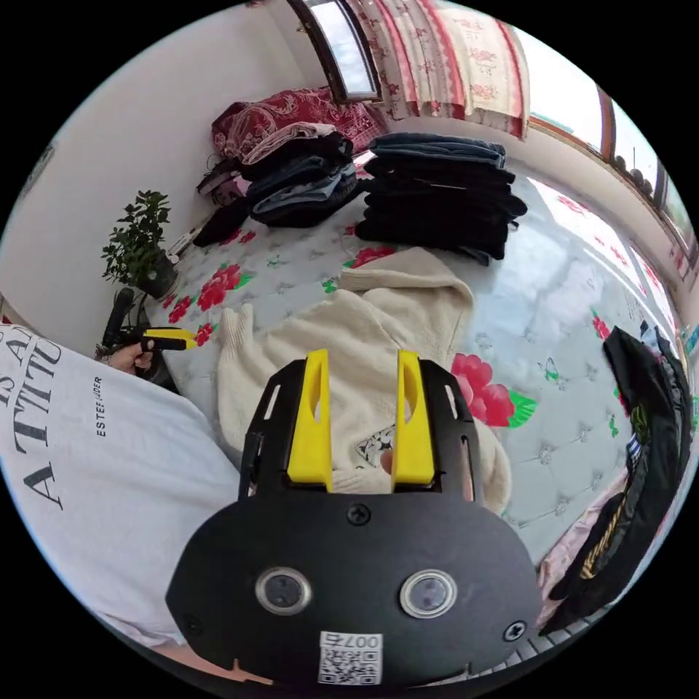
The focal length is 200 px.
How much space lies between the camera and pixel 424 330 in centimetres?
43.5

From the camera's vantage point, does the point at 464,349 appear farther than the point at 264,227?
No

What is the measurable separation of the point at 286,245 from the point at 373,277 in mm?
463

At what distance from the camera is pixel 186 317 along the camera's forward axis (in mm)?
710

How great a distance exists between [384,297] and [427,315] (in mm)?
113

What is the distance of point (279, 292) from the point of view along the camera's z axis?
0.614m

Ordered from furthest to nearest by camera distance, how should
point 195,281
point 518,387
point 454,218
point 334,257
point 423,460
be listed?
point 195,281 > point 334,257 > point 454,218 > point 518,387 > point 423,460

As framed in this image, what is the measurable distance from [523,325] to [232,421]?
2.428 ft

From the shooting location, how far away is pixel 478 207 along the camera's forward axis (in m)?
0.385

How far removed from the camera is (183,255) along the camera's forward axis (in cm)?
107.4

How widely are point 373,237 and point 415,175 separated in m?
0.244

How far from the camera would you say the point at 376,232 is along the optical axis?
1.938 ft

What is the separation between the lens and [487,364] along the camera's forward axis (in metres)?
0.370

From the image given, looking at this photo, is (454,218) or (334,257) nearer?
(454,218)

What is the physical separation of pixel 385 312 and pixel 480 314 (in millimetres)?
231

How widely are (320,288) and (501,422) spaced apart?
56.2 cm

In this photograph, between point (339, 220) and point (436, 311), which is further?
point (339, 220)

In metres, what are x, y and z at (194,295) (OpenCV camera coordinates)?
(-0.704, -0.274, 0.766)

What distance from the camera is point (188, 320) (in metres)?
0.695

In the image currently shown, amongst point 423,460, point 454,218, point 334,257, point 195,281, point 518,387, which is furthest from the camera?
point 195,281

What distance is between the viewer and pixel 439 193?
416mm

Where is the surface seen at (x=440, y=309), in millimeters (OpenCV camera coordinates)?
(221, -107, 446)

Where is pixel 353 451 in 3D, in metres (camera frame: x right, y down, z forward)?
(0.012, 0.176, 0.350)
